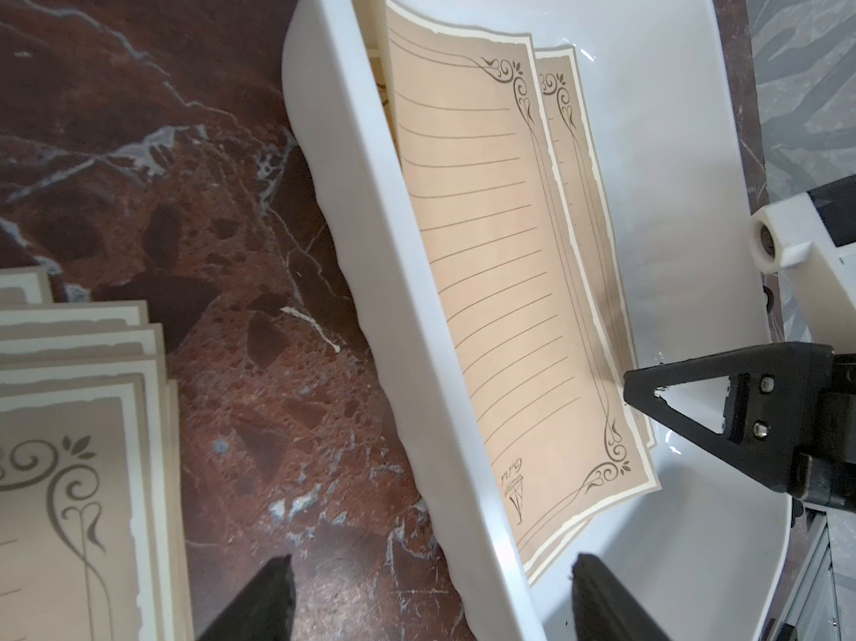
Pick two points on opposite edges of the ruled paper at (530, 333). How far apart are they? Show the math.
Actual span: about 26.1 cm
Endpoints: (443, 25), (584, 520)
Apparent span = sqrt((584 - 443)^2 + (520 - 25)^2) = 515 px
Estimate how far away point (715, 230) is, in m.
0.247
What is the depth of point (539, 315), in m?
0.235
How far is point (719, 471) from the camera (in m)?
0.278
